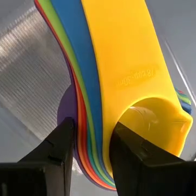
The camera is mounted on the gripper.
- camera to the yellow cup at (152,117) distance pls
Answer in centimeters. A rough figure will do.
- Depth: 12cm.
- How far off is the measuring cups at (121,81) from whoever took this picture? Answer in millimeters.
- About 91mm.
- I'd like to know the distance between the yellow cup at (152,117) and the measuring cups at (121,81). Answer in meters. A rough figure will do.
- approx 0.04m
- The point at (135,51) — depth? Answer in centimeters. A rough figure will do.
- That's 9cm.
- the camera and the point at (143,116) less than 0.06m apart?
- No
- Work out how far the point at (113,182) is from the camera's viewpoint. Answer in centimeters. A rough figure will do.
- Close to 11cm.
